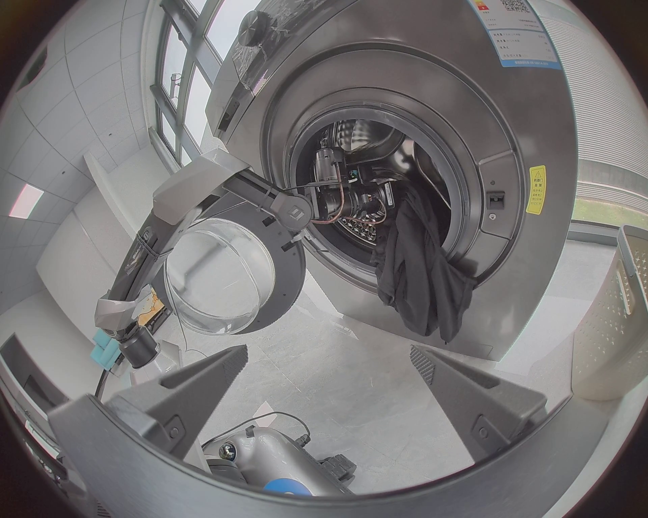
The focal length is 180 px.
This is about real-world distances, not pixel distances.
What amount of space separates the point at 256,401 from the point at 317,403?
0.918 feet

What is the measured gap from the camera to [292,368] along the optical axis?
2.037 ft

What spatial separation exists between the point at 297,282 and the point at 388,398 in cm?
42.6

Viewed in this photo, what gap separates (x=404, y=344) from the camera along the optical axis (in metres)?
0.501

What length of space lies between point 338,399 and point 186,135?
3218 millimetres

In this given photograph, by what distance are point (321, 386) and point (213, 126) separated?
0.813 m

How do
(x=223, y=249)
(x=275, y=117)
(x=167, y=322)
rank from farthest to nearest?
1. (x=167, y=322)
2. (x=223, y=249)
3. (x=275, y=117)

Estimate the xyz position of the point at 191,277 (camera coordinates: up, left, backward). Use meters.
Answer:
(-0.043, 0.323, -0.365)

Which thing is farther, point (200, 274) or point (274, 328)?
point (274, 328)

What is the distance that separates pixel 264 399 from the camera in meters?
0.549

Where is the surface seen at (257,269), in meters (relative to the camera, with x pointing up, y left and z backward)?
(-0.025, 0.154, -0.390)

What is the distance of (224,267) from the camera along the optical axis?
359 millimetres

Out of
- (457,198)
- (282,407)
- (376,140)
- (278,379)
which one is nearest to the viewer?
(457,198)

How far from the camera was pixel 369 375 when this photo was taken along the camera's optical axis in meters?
0.478

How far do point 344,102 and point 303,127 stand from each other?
0.079 metres

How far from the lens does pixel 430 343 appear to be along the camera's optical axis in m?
0.438

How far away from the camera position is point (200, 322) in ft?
1.224

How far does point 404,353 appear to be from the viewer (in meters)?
0.478

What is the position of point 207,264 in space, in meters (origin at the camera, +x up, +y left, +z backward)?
(-0.012, 0.269, -0.360)

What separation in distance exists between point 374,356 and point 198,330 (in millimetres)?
519

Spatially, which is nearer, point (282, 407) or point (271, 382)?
point (282, 407)

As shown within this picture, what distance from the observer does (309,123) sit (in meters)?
0.214
